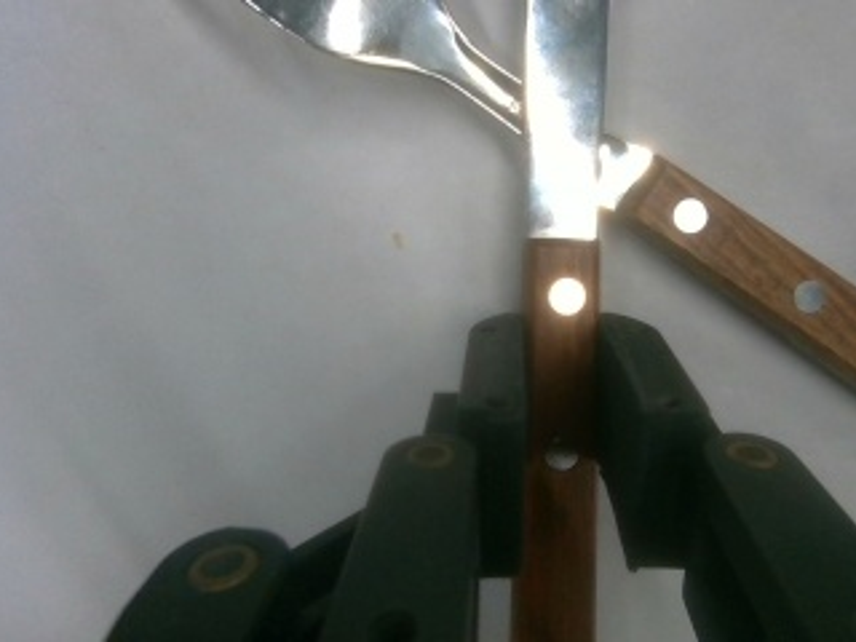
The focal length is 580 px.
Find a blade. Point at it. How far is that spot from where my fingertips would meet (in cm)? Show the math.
Where the fingertips would meet: at (553, 355), depth: about 11.2 cm
Blade: at (565, 49), depth: about 8.5 cm
Forward = object depth - fingertip depth = 8.5 - 11.2 = -2.7 cm
Right of the fingertips: about 0.0 cm
Down from the fingertips: about -4.6 cm
Distance = sqrt(forward^2 + right^2 + down^2) = sqrt((-2.7)^2 + 0.0^2 + (-4.6)^2) = 5.3 cm
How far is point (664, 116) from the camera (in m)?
0.111
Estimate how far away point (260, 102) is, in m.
0.104
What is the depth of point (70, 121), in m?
0.102
